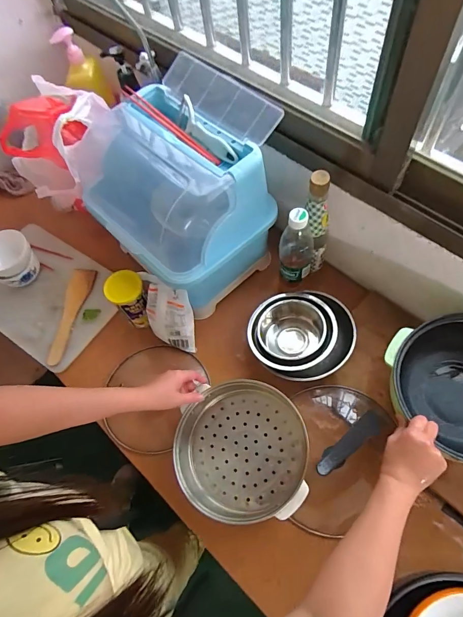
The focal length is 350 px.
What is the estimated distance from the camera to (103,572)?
268 mm

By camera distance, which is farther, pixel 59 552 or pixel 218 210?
pixel 218 210

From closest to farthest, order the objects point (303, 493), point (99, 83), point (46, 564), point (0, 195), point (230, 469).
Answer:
point (46, 564) < point (303, 493) < point (230, 469) < point (99, 83) < point (0, 195)

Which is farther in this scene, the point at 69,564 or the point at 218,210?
the point at 218,210

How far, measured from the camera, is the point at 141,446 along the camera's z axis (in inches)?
26.48

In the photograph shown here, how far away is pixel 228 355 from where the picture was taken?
907 mm

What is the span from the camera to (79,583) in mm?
242

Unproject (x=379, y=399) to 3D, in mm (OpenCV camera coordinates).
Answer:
(283, 176, 631)

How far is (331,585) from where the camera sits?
33.6cm

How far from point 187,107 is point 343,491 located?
790mm

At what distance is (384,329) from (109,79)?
84.6 cm

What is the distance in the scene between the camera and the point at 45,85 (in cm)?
80.5

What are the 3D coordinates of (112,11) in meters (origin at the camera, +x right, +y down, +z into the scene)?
(-0.261, -0.653, 0.881)

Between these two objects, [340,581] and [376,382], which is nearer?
[340,581]

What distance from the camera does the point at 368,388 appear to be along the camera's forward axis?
645 mm

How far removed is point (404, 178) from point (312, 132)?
17.2 cm

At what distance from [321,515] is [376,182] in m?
0.613

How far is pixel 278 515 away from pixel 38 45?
117.3 cm

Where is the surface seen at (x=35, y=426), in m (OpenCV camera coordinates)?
(-0.249, 0.155, 0.443)

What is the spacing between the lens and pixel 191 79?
28.27 inches

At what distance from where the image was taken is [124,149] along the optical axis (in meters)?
0.733

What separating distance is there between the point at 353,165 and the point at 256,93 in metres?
0.215

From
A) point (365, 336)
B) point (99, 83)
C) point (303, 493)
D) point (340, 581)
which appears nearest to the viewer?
point (340, 581)
